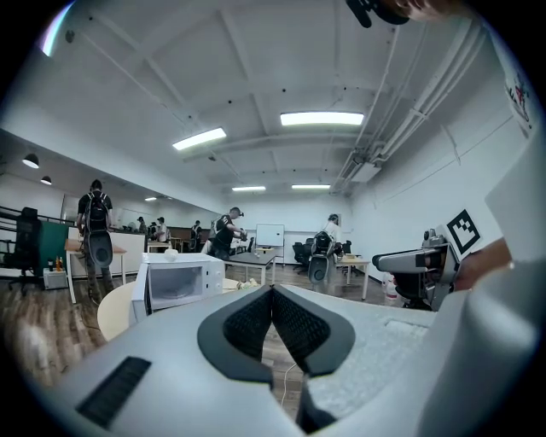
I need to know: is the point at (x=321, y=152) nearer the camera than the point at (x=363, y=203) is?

yes

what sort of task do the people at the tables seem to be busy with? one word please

manipulation

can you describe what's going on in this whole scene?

it's a big room with a wood-look floor, pale walls and bright ceiling lights, seen through a fisheye lens with a dark gripper up front. several people are standing around at tables, some wearing backpack-like gear. there's a white box-shaped appliance with an open front near the gripper and a whiteboard at the far end.

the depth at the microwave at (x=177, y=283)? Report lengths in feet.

2.2

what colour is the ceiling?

white or light grey

